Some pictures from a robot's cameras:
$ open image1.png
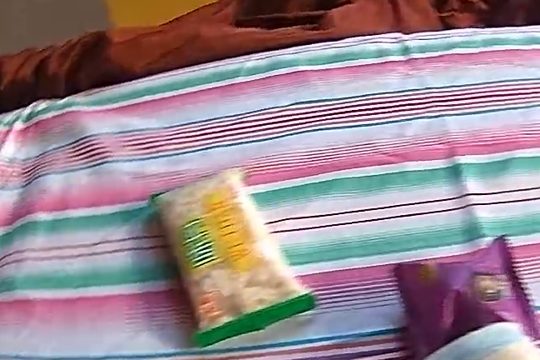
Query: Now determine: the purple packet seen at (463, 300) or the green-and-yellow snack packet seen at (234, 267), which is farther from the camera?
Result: The farther one is the green-and-yellow snack packet.
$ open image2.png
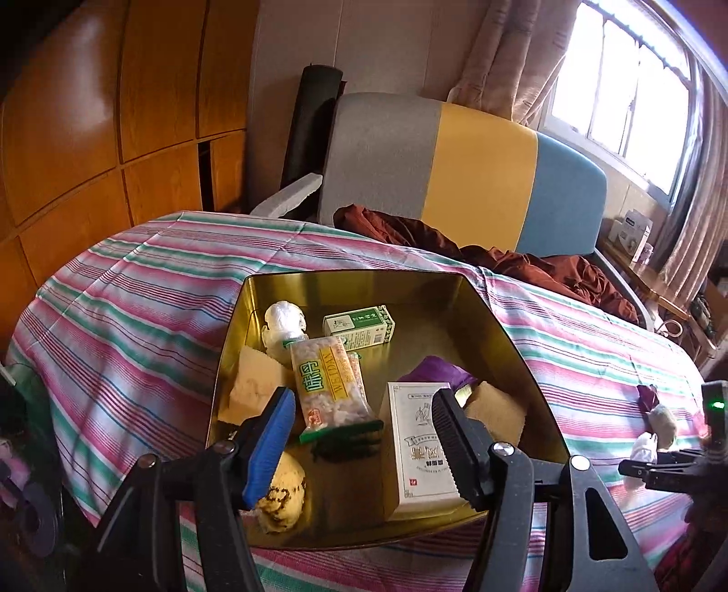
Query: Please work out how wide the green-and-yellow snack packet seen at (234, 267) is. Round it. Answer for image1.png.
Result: roughly 0.05 m
